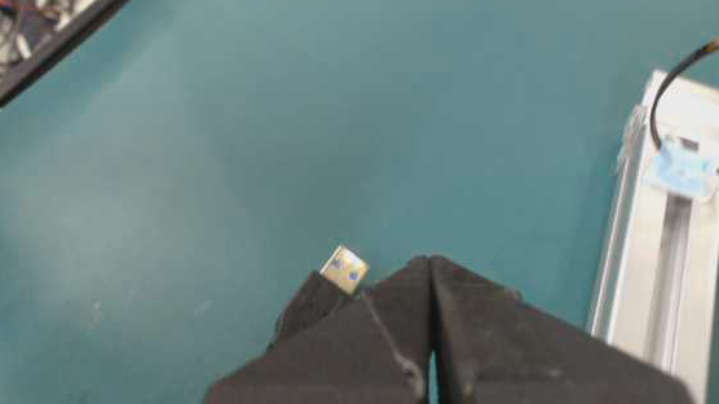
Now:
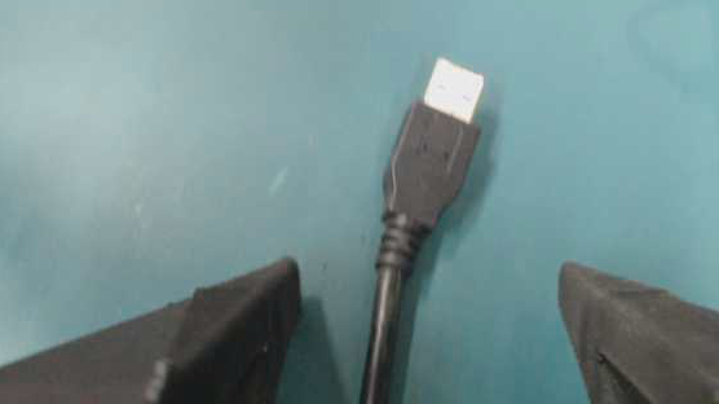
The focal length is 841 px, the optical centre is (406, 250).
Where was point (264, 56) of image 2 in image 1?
[220, 218]
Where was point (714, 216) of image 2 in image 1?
out of view
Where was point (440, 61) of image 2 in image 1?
[339, 247]
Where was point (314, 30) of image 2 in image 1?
[262, 208]
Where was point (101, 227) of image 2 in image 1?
[66, 313]
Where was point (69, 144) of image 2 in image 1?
[63, 250]
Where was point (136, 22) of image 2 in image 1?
[138, 176]
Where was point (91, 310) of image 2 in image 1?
[40, 368]
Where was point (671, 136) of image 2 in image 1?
hidden
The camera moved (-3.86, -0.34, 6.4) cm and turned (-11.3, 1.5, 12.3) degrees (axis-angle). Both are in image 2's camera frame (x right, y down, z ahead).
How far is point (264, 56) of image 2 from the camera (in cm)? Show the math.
Match in image 1: (220, 218)
Lens distortion: small
Corrected for the turn = (220, 218) rotated by (11.3, -1.5, -12.3) degrees = (172, 94)
Disparity in x = 172 - 264 = -92 px
Pixels from centre = 172 - 406 = -234 px
Depth = (focal length * move right - pixels from centre * move ahead) / disparity = (841 * (-3.86) - (-234) * 6.4) / (-92) = (-3246.26 - (-1497.6)) / (-92) = -1748.66 / (-92) = 19.0 cm
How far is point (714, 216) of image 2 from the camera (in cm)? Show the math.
Match in image 1: out of view, so can't triangulate
Depth ≈ 17.9 cm
